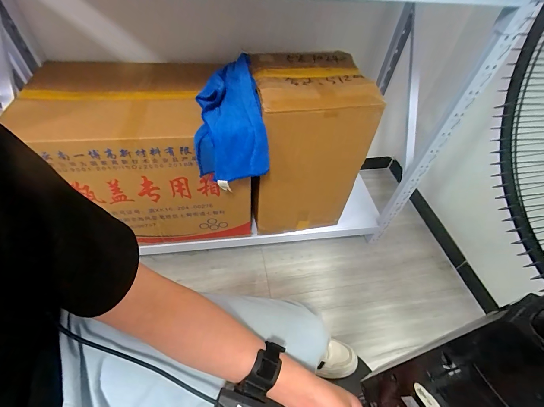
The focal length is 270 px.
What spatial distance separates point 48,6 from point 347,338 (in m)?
1.357

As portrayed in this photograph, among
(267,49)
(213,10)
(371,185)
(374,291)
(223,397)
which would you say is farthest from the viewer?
(371,185)

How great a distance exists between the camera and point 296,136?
2.341ft

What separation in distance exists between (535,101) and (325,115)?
377 mm

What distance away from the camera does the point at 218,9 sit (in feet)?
2.303

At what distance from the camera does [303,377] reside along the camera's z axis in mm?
358

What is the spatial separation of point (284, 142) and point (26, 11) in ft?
2.674

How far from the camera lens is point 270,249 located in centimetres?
116.2

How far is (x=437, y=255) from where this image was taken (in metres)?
1.197

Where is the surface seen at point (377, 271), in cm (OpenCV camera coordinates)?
(43.7, 28.1, 113.0)

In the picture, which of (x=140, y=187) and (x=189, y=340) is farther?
(x=140, y=187)

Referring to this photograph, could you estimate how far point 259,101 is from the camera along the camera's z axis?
0.645 meters

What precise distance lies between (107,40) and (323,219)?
0.913m

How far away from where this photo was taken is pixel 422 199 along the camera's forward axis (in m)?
1.176

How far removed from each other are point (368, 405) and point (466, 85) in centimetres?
70.3

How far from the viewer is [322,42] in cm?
76.3

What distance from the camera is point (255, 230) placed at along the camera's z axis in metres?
1.012

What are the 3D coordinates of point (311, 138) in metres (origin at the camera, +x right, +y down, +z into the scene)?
(0.106, -0.173, 0.728)

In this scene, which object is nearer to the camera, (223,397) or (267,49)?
(223,397)

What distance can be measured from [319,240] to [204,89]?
76.0cm

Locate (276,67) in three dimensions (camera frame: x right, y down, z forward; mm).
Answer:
(13, -381, 766)

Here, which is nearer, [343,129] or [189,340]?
[189,340]

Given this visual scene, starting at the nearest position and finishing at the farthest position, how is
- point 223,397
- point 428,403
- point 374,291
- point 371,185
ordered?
point 428,403 → point 223,397 → point 374,291 → point 371,185
